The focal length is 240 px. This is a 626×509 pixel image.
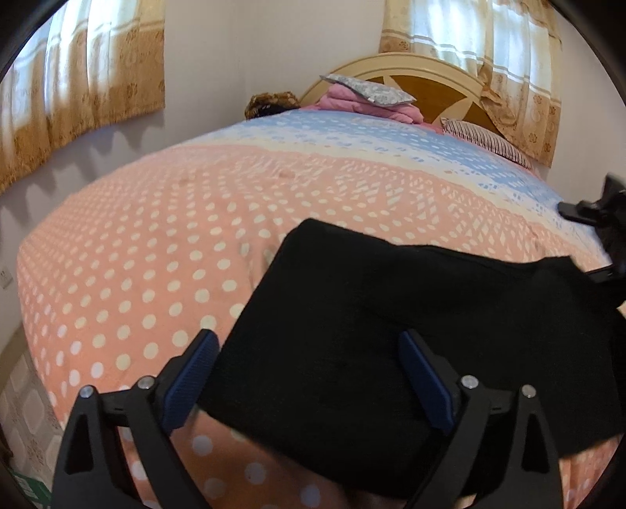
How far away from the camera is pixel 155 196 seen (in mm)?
213

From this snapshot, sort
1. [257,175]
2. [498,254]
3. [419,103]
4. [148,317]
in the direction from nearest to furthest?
1. [148,317]
2. [498,254]
3. [257,175]
4. [419,103]

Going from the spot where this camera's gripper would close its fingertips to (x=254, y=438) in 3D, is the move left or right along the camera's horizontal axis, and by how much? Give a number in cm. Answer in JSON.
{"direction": "left", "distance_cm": 1.9}

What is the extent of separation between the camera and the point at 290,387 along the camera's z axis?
86 mm

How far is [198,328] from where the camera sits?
11.0 centimetres

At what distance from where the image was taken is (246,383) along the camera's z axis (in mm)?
86

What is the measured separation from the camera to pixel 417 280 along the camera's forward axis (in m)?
0.123

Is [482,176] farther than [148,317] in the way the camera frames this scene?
Yes

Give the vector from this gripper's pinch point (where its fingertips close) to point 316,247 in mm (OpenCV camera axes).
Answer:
(7, -47, 9)

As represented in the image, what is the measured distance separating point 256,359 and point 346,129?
2.033 feet

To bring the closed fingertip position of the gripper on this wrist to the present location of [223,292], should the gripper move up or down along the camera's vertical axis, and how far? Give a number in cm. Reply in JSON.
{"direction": "up", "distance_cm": 2.2}

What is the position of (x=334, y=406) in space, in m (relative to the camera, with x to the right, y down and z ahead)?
(0.011, 0.052, 0.080)

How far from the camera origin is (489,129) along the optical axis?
106.3cm

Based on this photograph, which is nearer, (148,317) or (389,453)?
(389,453)

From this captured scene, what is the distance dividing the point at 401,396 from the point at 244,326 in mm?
76

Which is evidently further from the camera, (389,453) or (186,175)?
(186,175)

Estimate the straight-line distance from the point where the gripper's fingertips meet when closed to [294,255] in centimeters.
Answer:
4.3

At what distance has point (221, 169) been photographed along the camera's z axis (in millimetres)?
273

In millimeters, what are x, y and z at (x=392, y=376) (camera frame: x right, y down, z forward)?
(37, 46, 91)

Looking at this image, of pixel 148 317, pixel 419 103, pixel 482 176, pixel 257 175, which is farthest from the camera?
pixel 419 103

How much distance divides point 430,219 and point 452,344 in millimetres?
140

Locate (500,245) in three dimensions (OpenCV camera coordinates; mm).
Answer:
(196, -23, 182)

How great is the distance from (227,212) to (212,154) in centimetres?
22.0

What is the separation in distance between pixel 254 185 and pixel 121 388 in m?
0.212

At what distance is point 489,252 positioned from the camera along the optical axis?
0.171 meters

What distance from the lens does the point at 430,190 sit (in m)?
0.258

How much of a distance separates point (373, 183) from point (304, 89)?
1654 mm
